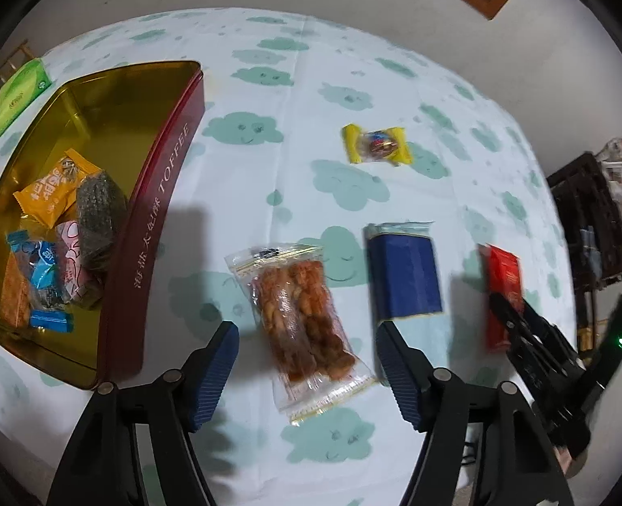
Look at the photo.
Operator: how far the point at (108,307) from the point at (138,179)
Give it in cm. Digits only.
Robot: 6.6
Operator: Find the depth of the point at (235,268). Give it in cm. Digits only.
Robot: 15.4
Operator: Depth of the point at (440,140) from the viewer (cm)? Digits only.
Robot: 25.8
Operator: Which one is farther, camera-wise: the point at (278,453) or the point at (108,307)?
Robot: point at (278,453)
Operator: The point at (233,290) and the point at (465,254): which is further from the camera?
Robot: point at (465,254)
Operator: Give the depth of the point at (138,179) relative to the camera. Give it in cm. Digits only.
Robot: 10.5
